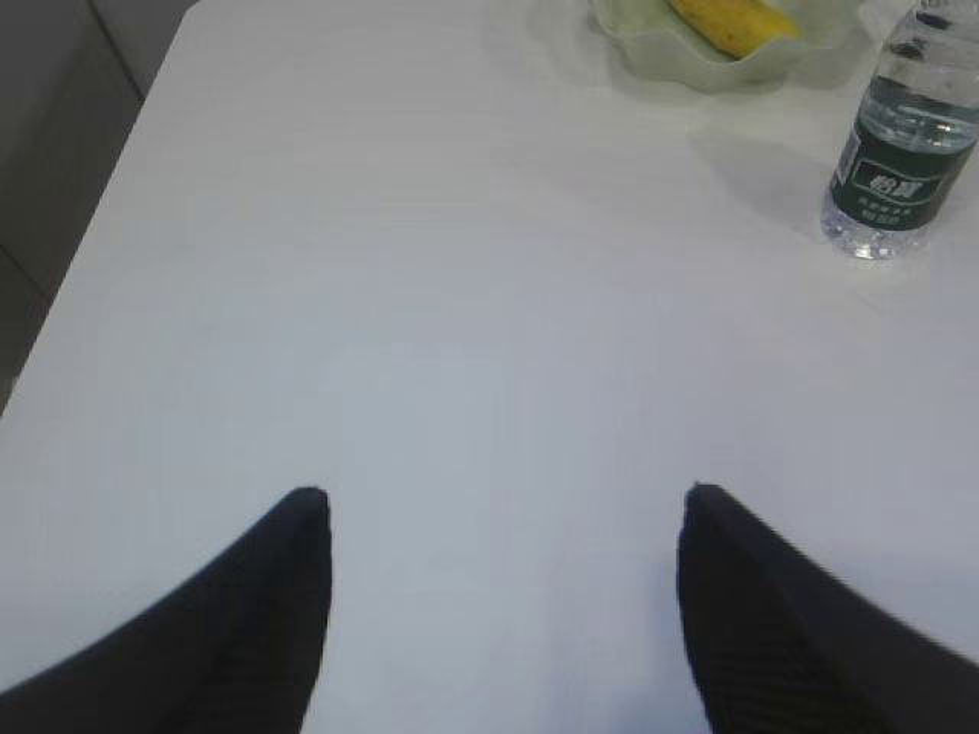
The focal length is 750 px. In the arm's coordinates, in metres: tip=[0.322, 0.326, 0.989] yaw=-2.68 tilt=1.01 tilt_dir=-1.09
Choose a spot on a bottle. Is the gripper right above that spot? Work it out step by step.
Bottle: at (898, 146)
Spot straight below the gripper: below the picture
Error right in the picture: about 0.194 m
Error up in the picture: about 0.255 m
Picture right, in the arm's axes = (cos(yaw), sin(yaw)) = (cos(-2.68), sin(-2.68)) = (-0.895, -0.445)
Picture up, in the arm's axes = (-sin(yaw), cos(yaw)) = (0.445, -0.895)
Move = error right * picture right + error up * picture up = 0.194 * (-0.895, -0.445) + 0.255 * (0.445, -0.895) = (-0.060, -0.315) m
Goal = tip + move = (0.322, 0.326) + (-0.060, -0.315) = (0.262, 0.011) m
Distance to move = sqrt((-0.060)^2 + (-0.315)^2) = 0.321 m
Lined up (within 0.02 m)? 0.321 >= 0.02, so no
